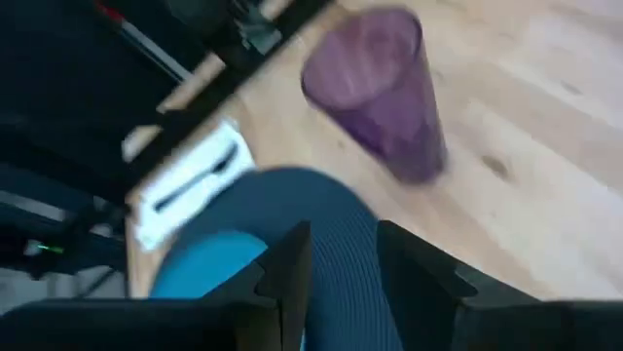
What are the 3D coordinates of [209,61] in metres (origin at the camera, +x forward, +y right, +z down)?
(0.694, -0.229, -0.254)

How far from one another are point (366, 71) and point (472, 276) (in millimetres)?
206

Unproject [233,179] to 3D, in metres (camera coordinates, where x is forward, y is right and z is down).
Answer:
(0.473, -0.120, 0.004)

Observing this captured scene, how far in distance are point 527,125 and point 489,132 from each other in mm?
32

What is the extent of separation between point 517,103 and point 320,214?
231mm

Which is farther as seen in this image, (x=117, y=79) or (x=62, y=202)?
(x=117, y=79)

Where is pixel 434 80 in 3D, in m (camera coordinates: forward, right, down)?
(0.368, 0.142, -0.113)

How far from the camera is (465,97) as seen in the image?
1.105 feet

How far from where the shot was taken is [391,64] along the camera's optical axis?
240 millimetres

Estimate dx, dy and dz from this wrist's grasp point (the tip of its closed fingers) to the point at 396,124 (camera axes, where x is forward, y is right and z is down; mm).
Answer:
(107, 47, -55)

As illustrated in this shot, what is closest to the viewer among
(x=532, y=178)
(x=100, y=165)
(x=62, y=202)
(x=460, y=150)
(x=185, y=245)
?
(x=532, y=178)

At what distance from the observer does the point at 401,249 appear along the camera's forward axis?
8.2 cm

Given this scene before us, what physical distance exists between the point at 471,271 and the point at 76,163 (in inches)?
26.23

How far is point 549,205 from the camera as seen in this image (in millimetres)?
256

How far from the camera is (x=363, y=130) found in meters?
0.217

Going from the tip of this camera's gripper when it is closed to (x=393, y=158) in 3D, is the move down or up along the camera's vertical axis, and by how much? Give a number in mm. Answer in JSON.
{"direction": "up", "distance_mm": 34}

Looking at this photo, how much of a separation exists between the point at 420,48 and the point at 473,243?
17.5 cm

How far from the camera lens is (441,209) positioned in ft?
0.984

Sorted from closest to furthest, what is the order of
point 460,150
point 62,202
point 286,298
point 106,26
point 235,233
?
point 286,298, point 460,150, point 235,233, point 62,202, point 106,26

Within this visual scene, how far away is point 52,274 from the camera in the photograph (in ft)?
2.209

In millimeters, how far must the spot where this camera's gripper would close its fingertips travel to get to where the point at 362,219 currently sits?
231

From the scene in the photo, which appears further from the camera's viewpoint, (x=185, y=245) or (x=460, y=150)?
(x=185, y=245)

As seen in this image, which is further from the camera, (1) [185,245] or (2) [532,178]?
(1) [185,245]

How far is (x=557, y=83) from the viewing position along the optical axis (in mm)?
294

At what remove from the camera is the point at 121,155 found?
2.367ft

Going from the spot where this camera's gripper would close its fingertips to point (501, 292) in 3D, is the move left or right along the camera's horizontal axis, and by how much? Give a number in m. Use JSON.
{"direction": "right", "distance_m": 0.025}

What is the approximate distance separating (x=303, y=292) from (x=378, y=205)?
0.266 meters
